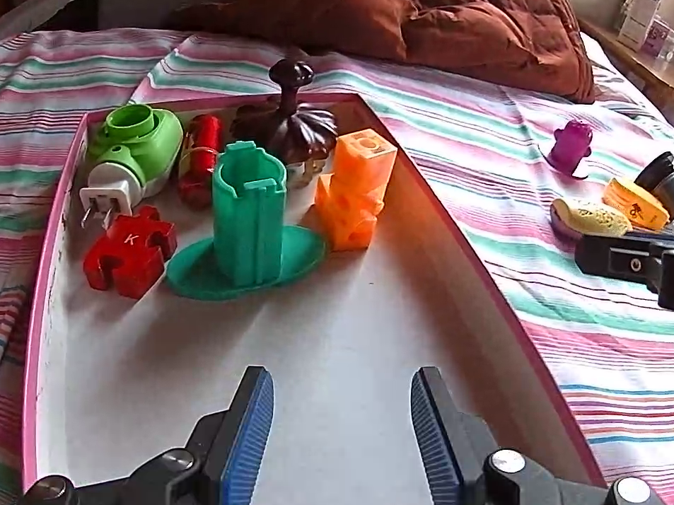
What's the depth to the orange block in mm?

191 mm

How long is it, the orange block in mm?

63 mm

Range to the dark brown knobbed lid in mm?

233 mm

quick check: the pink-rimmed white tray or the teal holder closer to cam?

The teal holder

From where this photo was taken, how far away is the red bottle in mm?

219 mm

